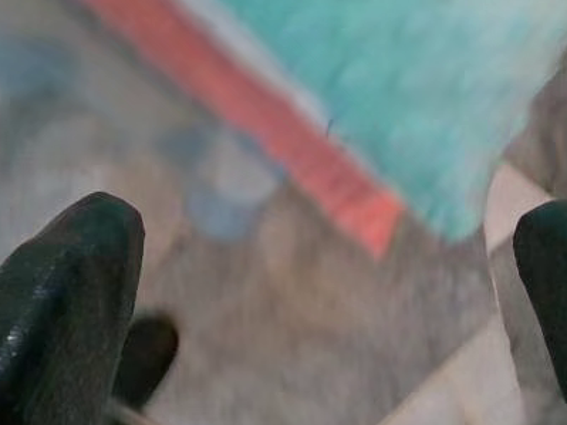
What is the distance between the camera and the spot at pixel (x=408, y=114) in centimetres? 19.9 cm from the camera.
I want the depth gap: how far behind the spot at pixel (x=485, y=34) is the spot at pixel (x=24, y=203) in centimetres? About 41.8 cm further away.
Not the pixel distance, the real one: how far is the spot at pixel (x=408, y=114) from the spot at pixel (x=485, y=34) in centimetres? Roughly 3.6 cm in a straight line.
